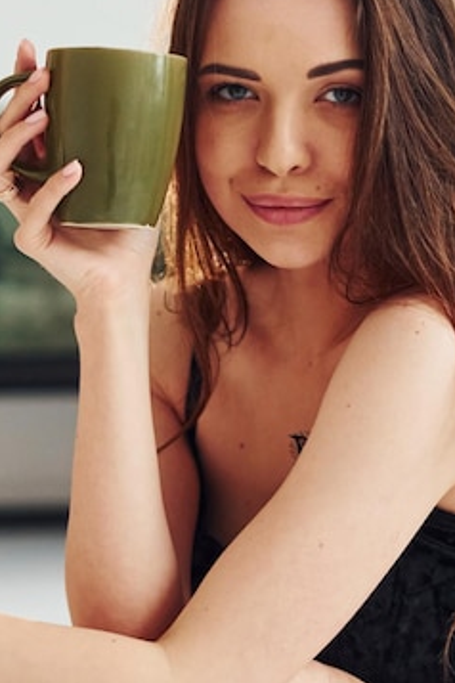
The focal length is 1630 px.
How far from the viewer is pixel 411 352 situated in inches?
44.4

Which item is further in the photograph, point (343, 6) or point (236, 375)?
point (236, 375)

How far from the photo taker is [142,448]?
4.02 ft

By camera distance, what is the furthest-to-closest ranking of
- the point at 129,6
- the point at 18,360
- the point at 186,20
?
1. the point at 129,6
2. the point at 18,360
3. the point at 186,20

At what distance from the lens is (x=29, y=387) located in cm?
303

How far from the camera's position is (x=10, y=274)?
318cm

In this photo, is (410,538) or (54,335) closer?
(410,538)

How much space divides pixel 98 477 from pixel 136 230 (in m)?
0.19

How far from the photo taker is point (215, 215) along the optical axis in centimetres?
137

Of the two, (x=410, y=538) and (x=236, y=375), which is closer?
(x=410, y=538)

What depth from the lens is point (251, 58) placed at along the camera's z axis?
1185 mm

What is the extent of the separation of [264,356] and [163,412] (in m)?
0.10

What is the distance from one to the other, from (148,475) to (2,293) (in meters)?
1.93

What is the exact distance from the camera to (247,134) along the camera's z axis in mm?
1207

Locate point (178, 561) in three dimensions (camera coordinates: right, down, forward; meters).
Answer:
(-0.04, 0.18, 1.37)

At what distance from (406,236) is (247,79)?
0.53ft

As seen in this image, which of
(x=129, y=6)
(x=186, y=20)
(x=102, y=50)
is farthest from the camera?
(x=129, y=6)

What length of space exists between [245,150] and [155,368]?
11.4 inches

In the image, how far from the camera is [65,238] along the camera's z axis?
1.18 meters

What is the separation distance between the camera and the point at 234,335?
4.70 feet

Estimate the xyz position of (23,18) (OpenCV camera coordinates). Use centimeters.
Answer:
(-46, -73, 370)

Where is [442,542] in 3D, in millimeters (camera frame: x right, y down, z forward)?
(164, 153, 1235)

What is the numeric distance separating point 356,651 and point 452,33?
47 centimetres
